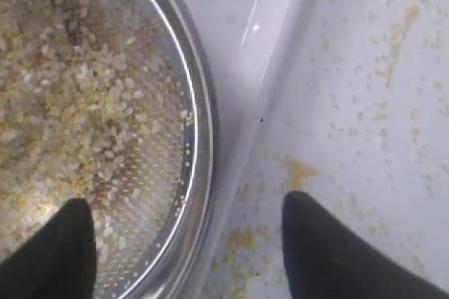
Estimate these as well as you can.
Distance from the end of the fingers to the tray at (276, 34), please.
approximately 0.131 m
